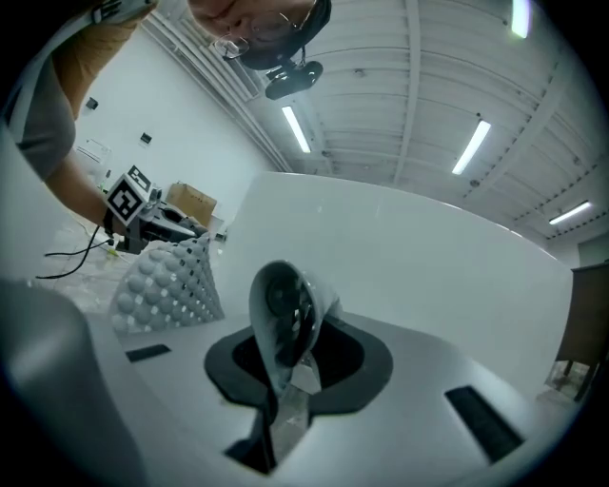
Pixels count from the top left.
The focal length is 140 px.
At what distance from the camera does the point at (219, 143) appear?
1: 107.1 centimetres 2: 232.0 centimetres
2
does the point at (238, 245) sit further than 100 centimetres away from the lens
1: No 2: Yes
1
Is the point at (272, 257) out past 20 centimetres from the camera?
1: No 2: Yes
2
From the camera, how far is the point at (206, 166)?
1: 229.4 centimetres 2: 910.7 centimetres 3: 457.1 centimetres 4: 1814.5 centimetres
1
